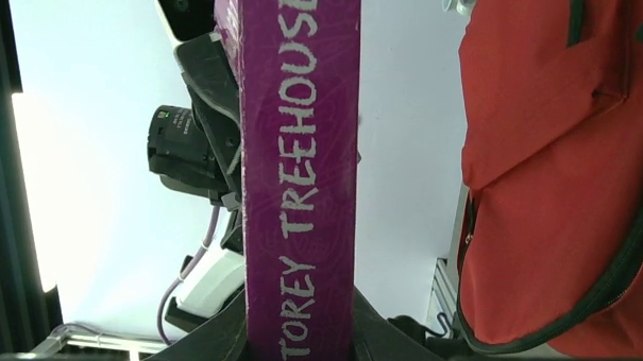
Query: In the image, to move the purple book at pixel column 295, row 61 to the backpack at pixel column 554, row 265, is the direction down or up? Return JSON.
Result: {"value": "down"}
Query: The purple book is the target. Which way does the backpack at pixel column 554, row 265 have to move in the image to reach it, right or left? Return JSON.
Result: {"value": "left"}
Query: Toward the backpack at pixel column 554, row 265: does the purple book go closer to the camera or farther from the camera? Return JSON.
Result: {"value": "farther"}
